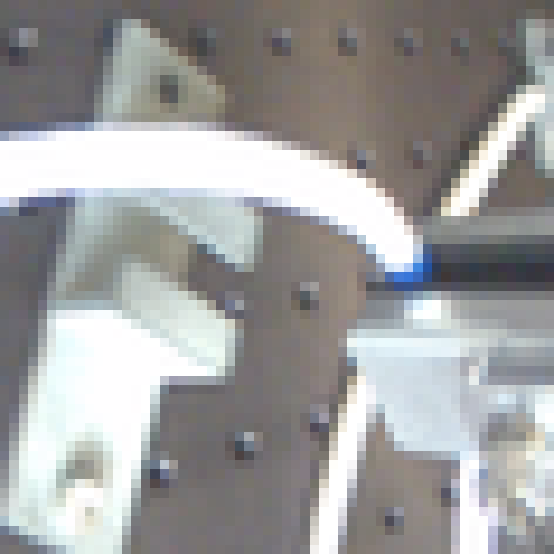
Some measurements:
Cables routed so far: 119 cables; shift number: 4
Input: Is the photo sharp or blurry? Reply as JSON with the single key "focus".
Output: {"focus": "blurry"}
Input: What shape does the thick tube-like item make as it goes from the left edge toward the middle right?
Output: It makes a smooth arc that bends downward toward the right.
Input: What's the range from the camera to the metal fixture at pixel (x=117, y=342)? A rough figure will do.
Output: 20 centimetres.
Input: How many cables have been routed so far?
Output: So far, 119 cables have been routed.
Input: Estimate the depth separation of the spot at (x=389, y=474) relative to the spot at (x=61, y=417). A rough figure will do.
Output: 7 centimetres.
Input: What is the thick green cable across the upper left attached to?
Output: The thick cable is white, not green; it meets a dark cylindrical part.
